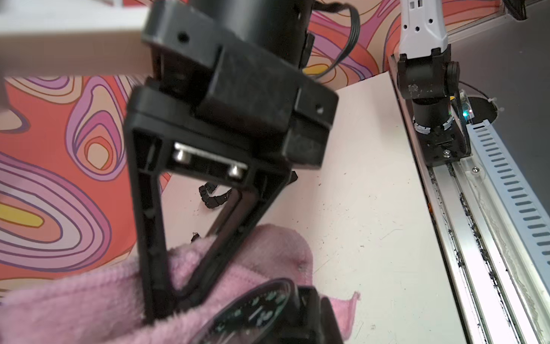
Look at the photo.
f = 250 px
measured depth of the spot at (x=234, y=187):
11.9 cm
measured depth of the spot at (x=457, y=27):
57.5 cm
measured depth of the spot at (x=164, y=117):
9.8 cm
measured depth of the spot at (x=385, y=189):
41.6 cm
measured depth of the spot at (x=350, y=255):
37.9 cm
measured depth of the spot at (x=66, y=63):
11.4 cm
